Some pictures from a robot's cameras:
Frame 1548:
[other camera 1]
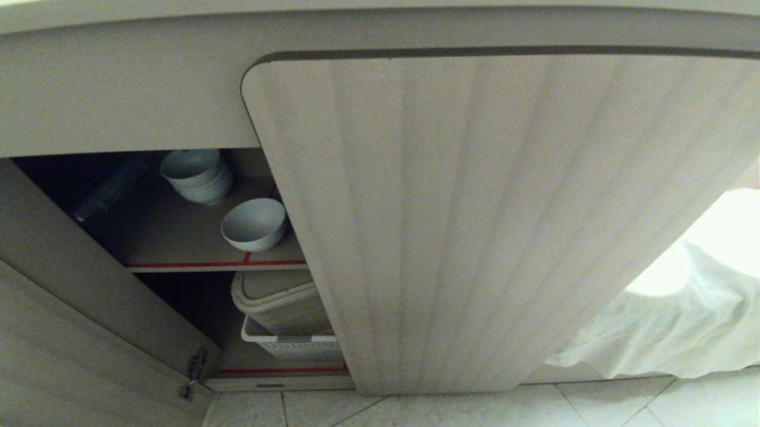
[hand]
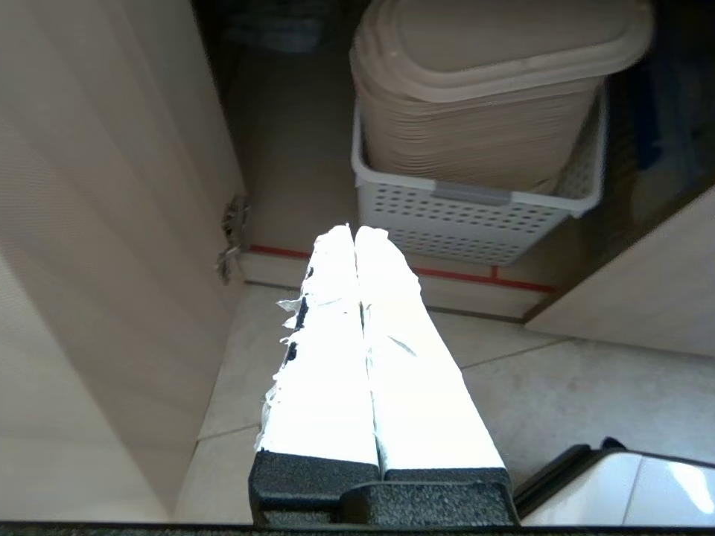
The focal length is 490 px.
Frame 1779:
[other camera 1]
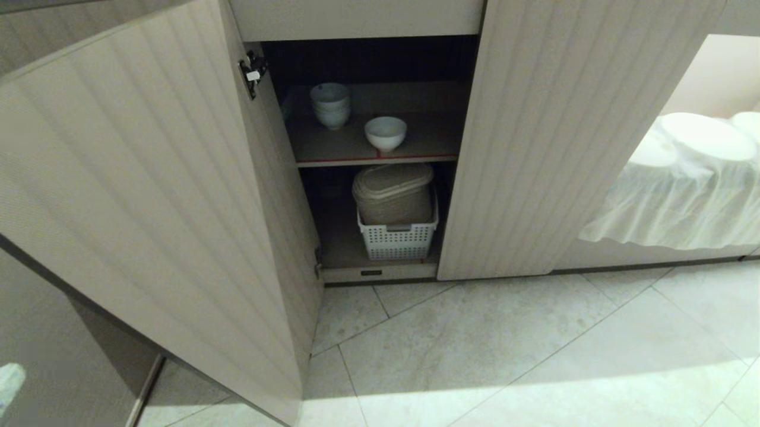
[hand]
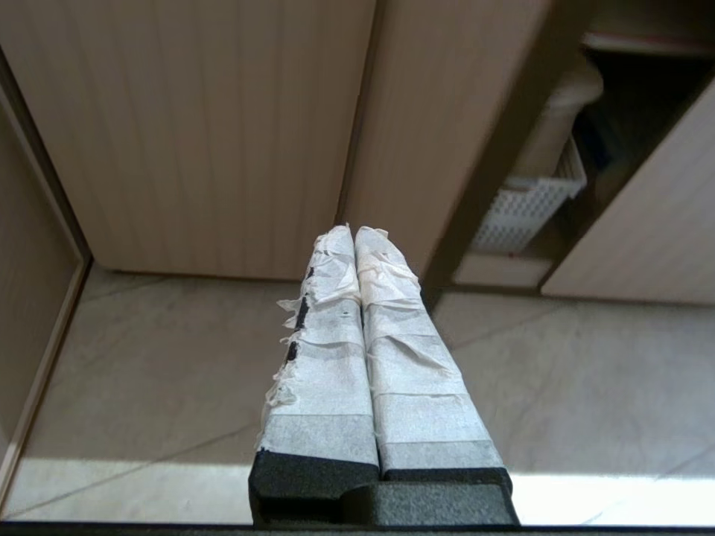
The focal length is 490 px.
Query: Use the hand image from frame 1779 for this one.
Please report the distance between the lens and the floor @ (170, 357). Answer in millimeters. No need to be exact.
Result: Around 824 millimeters.
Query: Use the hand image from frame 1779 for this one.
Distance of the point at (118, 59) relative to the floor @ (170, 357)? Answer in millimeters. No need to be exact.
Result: Around 497 millimeters.
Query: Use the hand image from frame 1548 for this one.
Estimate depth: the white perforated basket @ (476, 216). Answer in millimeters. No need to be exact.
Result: Around 570 millimeters.
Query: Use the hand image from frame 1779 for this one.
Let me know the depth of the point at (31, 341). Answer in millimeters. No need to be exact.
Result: Around 707 millimeters.
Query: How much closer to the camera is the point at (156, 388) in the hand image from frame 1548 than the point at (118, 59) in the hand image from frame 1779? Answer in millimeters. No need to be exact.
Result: 72 millimeters.
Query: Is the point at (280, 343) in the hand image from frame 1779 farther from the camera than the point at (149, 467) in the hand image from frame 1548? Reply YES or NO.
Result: YES.
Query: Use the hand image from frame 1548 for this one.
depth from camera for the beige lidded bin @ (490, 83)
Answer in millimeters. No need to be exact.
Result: Around 418 millimeters.
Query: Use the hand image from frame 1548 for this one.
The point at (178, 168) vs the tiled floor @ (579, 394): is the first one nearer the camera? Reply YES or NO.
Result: YES.
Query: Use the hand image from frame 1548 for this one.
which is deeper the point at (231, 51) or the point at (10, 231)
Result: The point at (231, 51).
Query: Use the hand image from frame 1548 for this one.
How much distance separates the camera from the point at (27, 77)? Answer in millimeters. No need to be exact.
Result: Around 222 millimeters.
